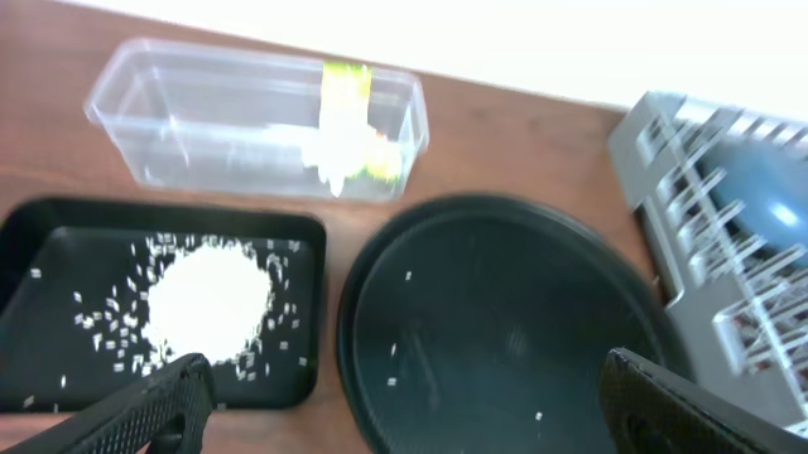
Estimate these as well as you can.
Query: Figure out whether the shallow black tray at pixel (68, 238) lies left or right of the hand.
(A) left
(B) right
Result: A
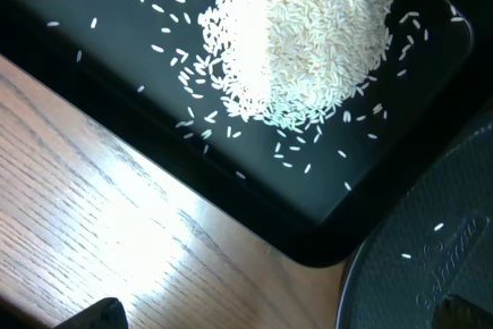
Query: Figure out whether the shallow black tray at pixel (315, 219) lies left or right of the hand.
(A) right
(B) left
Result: A
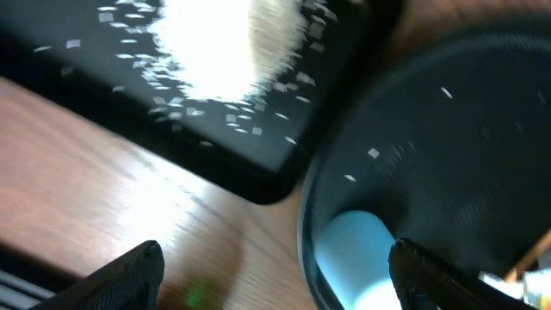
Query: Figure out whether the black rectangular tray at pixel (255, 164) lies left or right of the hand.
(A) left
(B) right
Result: A
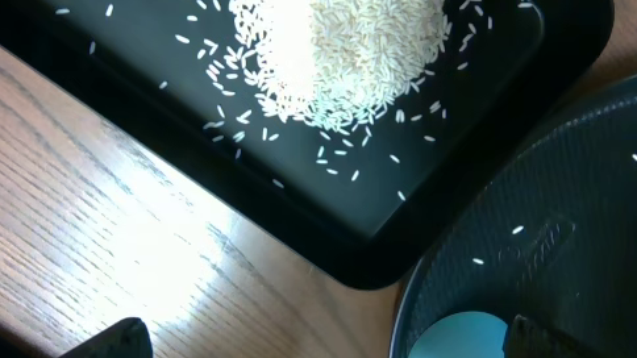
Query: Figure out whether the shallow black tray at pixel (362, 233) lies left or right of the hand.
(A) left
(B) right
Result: B
